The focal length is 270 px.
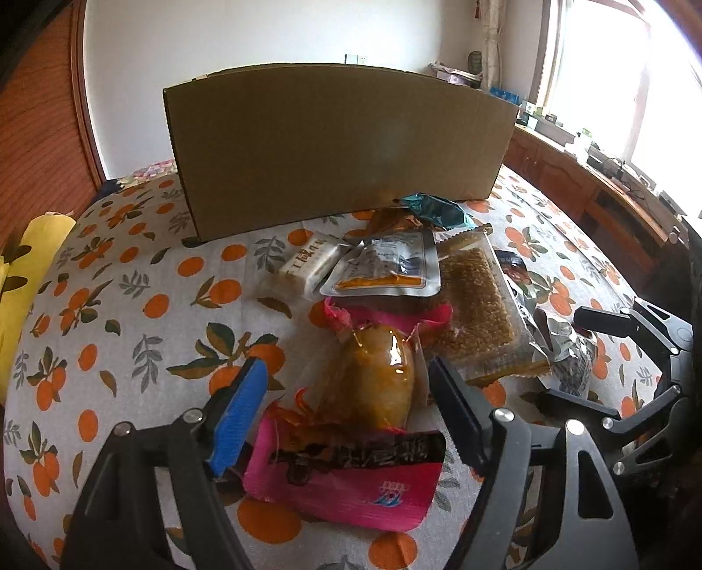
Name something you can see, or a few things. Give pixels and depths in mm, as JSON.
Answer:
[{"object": "cardboard box", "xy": [338, 145], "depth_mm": 168}, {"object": "pink snack pack", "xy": [351, 469], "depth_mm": 89}]

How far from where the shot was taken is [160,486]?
0.252ft

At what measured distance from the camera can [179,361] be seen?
12.3 centimetres

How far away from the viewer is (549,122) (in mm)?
1099

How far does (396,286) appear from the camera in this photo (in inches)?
5.35

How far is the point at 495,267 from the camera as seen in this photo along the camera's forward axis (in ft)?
0.453

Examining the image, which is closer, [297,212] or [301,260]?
[301,260]

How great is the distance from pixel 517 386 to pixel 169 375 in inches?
7.67

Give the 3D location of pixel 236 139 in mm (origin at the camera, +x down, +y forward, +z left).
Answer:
(-94, 138, 70)

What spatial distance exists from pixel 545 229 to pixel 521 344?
232mm

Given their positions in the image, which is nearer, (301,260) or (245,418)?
(245,418)

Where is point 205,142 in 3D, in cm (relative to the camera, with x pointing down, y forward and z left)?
(-9.1, 13.0, 8.8)

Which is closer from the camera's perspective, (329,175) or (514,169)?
(329,175)

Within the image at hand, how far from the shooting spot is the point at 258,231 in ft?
0.655

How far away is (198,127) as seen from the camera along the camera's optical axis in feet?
0.395

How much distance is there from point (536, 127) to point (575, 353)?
6.141 ft

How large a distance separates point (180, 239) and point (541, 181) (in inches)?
60.67

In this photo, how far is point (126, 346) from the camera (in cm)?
12.2
